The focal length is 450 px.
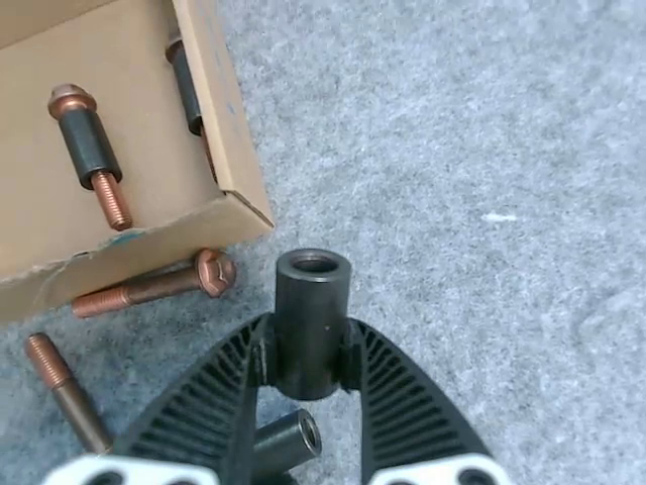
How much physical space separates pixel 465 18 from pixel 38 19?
0.220 metres

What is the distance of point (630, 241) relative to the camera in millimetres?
176

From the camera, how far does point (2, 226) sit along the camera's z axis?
0.738ft

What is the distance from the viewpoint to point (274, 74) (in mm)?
219

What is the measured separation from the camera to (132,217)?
8.41 inches

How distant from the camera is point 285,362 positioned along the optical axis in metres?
0.123

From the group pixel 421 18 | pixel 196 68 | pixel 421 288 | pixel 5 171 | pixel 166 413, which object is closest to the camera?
pixel 166 413

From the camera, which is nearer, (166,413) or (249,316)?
(166,413)

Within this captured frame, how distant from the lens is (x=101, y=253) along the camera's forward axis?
0.161 metres

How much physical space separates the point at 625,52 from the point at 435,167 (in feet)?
0.305

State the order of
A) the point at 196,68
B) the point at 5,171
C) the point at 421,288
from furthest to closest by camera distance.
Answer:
the point at 5,171 > the point at 421,288 > the point at 196,68

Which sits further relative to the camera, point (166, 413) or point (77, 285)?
point (77, 285)

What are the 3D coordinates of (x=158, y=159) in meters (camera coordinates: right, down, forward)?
(-0.084, -0.040, 0.219)

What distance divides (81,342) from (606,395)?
0.712 feet

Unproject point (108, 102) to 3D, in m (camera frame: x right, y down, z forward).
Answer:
(-0.115, -0.071, 0.232)

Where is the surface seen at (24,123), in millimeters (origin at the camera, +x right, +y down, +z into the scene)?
(-162, -62, 237)

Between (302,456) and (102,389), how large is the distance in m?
0.096

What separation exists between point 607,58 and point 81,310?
25.1 cm

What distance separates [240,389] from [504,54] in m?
0.181

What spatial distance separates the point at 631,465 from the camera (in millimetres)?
159

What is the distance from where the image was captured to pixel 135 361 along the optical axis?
7.86 inches

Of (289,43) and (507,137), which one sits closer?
(507,137)

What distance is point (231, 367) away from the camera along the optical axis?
104mm
